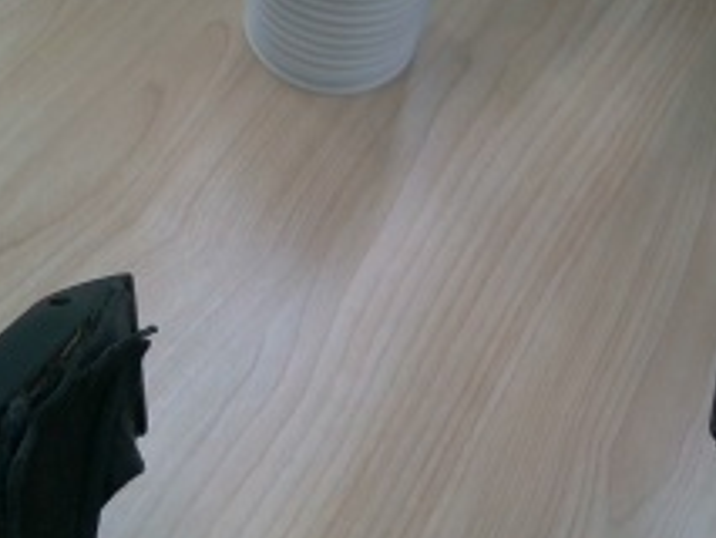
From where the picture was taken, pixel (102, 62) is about 0.291 meters away.
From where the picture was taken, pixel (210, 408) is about 0.233 meters away.
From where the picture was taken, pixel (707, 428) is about 0.252 meters away.
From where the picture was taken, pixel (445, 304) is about 0.261 meters away.
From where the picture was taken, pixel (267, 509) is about 0.221 meters away.
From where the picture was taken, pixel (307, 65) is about 0.286 meters away.
